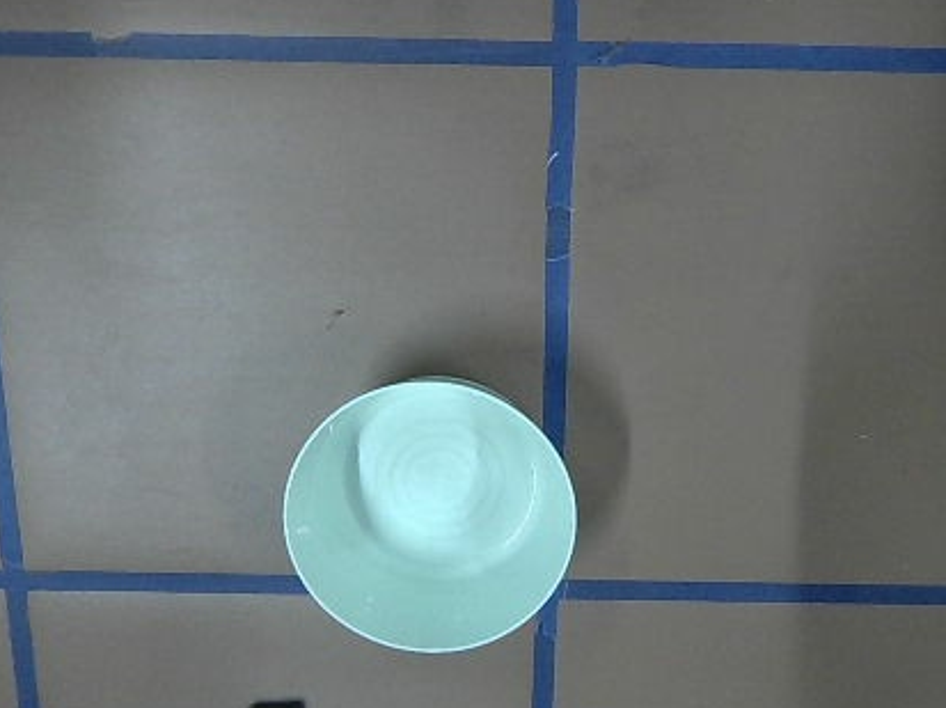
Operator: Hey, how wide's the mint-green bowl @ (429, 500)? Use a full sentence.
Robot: The mint-green bowl @ (429, 500) is roughly 12 cm across.
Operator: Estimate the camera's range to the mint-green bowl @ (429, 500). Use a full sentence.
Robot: Relative to the camera, the mint-green bowl @ (429, 500) sits at a depth of 47 cm.
